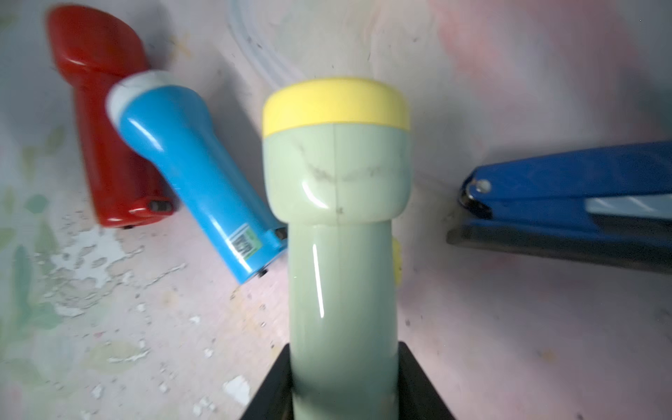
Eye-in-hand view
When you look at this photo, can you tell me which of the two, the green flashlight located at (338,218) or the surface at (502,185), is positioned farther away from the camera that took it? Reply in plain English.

Looks like the surface at (502,185).

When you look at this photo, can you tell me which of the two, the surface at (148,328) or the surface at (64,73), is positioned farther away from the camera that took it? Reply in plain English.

Looks like the surface at (148,328).

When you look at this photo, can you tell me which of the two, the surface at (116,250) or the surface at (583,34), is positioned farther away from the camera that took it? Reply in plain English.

Looks like the surface at (116,250).

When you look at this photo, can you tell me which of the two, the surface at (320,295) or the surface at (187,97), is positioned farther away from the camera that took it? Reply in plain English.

Looks like the surface at (187,97).

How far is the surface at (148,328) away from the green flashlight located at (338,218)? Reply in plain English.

0.198 m or so.

